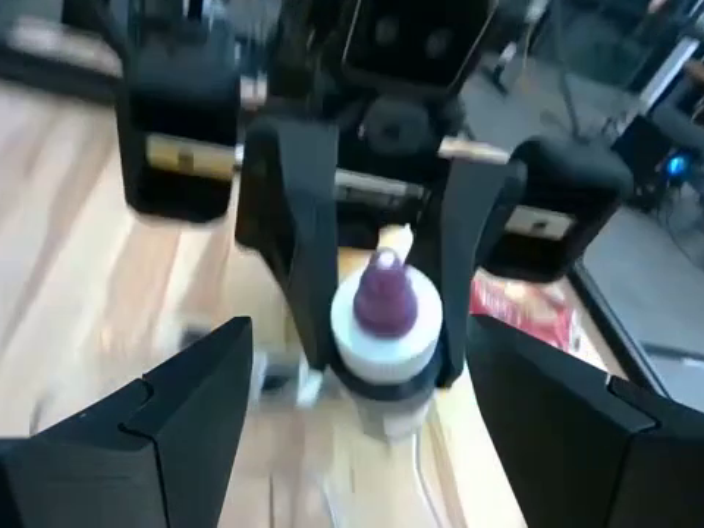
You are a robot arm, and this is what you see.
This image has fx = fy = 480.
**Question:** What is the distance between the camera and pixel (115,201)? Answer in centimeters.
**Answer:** 42.6 centimeters

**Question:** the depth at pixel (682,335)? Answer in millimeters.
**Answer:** 2267 millimeters

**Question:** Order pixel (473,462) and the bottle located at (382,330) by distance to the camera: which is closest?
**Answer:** the bottle located at (382,330)

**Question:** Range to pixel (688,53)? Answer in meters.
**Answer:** 3.524 meters

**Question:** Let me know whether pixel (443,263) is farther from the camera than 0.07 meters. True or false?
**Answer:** true

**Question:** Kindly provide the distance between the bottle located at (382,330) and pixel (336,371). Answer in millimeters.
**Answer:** 23 millimeters

